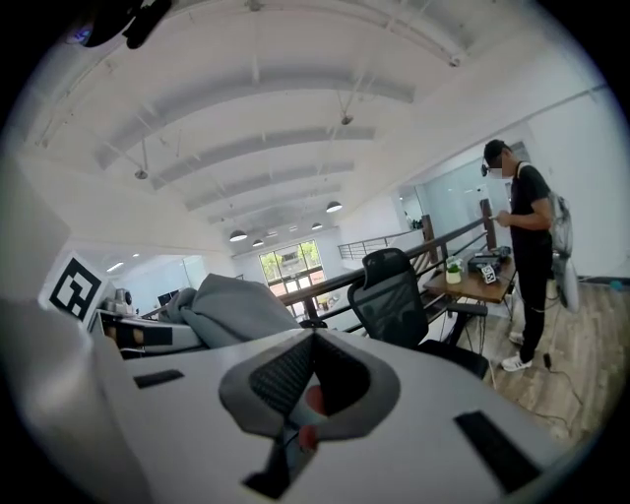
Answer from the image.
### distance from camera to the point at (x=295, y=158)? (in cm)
around 358.5 centimeters

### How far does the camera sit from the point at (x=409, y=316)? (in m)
around 0.784 meters

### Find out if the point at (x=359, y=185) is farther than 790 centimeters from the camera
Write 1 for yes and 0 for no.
0

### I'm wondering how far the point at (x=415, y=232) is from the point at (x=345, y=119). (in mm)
around 2653 millimeters

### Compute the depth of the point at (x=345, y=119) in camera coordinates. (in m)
around 1.691 meters

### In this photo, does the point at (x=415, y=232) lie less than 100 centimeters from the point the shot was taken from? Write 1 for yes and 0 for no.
0

